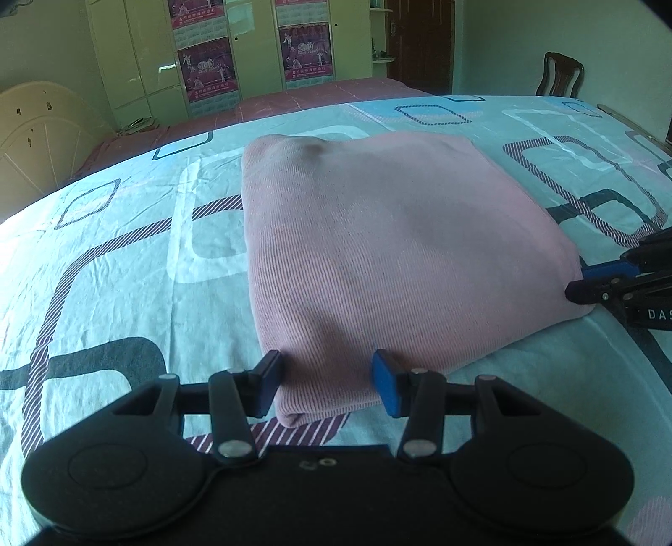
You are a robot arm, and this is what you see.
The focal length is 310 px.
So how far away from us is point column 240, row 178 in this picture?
I'd say 33.1 centimeters.

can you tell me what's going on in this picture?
a black gripper is at the edge of a folded pink ribbed cloth lying on a light blue patterned sheet, with another gripper on the right and cupboards, a door and a chair in the background.

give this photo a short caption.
two grippers at work on a folded pink knit in a bedroom.

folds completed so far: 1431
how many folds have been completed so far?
1431 folds have been completed so far.

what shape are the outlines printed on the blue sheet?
they're mostly rectangles with rounded corners.

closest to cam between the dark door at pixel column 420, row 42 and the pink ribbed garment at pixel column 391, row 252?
The closer one is the pink ribbed garment.

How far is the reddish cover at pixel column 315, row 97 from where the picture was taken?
I'd say 142.3 centimeters.

